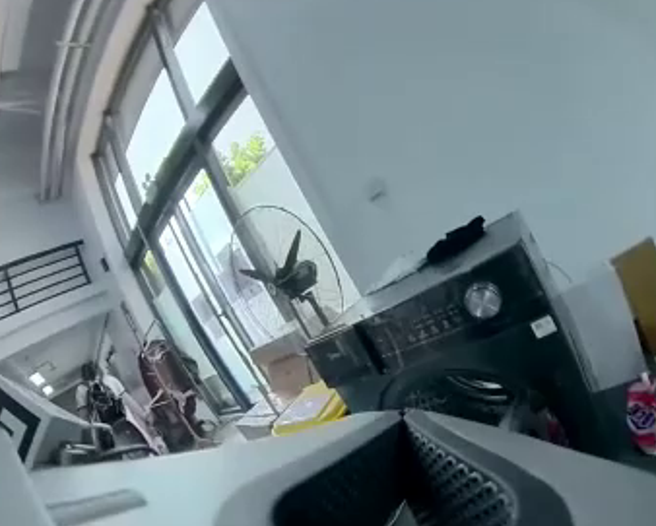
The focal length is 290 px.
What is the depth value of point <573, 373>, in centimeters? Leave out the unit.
40.4
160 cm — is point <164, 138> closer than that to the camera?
no
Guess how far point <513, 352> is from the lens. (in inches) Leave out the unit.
18.3
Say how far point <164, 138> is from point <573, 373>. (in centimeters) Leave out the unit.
373.1
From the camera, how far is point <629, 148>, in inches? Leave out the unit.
27.5
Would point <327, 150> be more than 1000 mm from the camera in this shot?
yes
